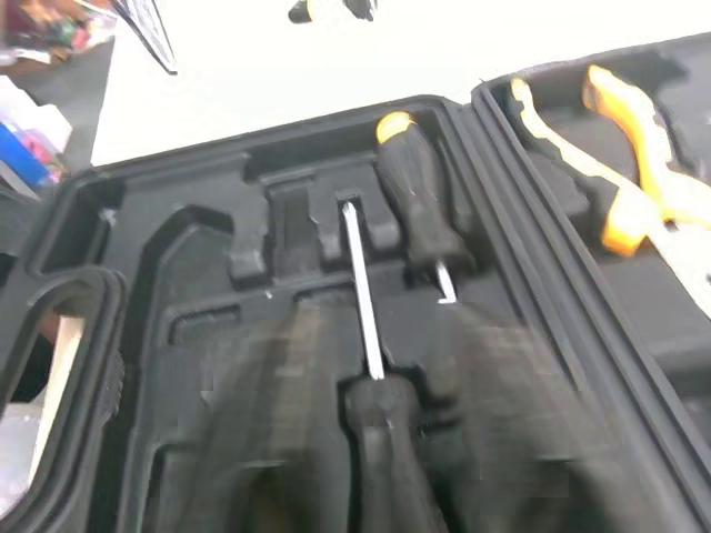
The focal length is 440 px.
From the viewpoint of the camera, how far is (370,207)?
17.3cm

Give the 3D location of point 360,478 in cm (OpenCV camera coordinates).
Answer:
(0.1, 4.4, 9.1)

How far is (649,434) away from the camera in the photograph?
10.2 centimetres

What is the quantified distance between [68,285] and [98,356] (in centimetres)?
4.2

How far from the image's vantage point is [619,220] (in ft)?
0.462

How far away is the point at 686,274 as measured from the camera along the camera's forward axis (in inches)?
4.99

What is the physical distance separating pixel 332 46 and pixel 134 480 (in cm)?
28.8

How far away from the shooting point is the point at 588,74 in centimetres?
19.2

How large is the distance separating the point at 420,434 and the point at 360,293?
54mm

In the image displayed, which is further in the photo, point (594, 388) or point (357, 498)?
point (594, 388)

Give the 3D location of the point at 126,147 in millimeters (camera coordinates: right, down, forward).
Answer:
(-142, -74, 270)

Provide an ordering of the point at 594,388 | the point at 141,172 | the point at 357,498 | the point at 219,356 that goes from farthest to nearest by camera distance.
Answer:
the point at 141,172, the point at 219,356, the point at 594,388, the point at 357,498

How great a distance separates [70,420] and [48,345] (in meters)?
0.054

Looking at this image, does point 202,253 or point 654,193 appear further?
point 202,253

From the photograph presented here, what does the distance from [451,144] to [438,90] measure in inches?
3.35

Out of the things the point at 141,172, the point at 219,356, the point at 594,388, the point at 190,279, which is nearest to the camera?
the point at 594,388

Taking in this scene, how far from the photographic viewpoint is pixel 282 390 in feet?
0.208

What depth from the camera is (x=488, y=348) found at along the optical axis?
0.071m

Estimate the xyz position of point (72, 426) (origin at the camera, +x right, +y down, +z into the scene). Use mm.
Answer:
(-82, 47, 127)

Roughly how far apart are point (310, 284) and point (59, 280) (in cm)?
9.7

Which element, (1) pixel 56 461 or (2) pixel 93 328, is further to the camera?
(2) pixel 93 328

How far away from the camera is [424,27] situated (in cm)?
30.1

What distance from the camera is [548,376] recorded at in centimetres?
6.4
